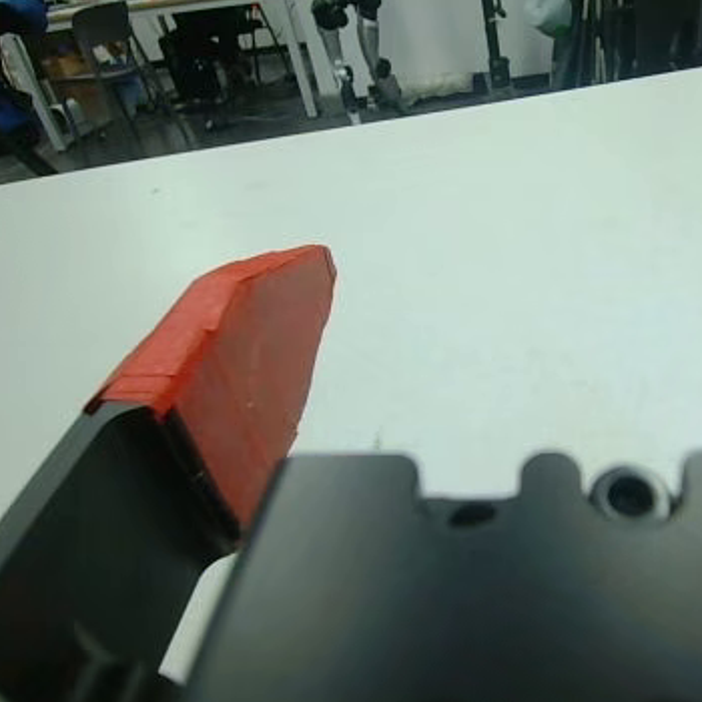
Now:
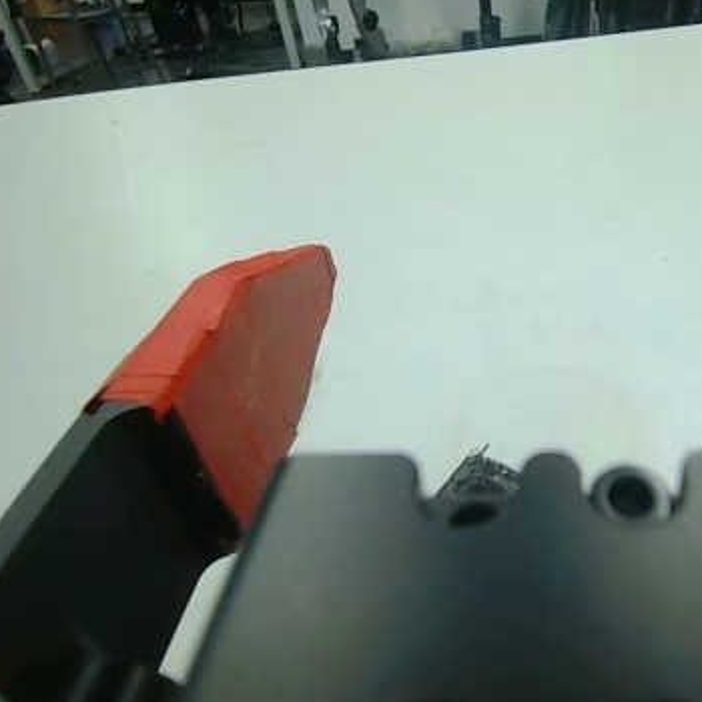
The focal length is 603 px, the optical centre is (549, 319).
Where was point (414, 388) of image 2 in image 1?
[460, 455]
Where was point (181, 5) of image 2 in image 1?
[200, 61]
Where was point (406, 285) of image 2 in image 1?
[444, 347]
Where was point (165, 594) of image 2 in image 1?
on the gripper
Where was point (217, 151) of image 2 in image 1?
[251, 216]
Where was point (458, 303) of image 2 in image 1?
[496, 364]
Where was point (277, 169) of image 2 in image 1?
[310, 232]
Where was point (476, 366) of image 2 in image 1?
[519, 429]
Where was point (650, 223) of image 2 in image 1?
[679, 273]
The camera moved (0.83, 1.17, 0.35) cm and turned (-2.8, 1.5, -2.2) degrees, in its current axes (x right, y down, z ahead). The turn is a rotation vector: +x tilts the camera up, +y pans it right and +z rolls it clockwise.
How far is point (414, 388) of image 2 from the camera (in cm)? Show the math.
Match in image 1: (460, 455)
Lens distortion: small
With the camera's turn undone = (460, 455) rotated by (2.8, -1.5, 2.2) degrees = (440, 421)
Disparity in y = 421 − 388 = 33 px
Pixels from centre = 421 − 319 = 102 px
Depth = (focal length × move down − pixels from centre × move ahead) ÷ disparity = (603 × 1.17 − 102 × 0.35) ÷ 33 = (705.51 − 35.7) ÷ 33 = 669.81 ÷ 33 = 20.3 cm
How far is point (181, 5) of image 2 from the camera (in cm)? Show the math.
Match in image 1: (200, 61)
Lens distortion: small
With the camera's turn undone = (200, 61) rotated by (2.8, -1.5, 2.2) degrees = (181, 7)
Disparity in y = 7 − 5 = 2 px, too small to triangulate
Depth ≈ 273.0 cm
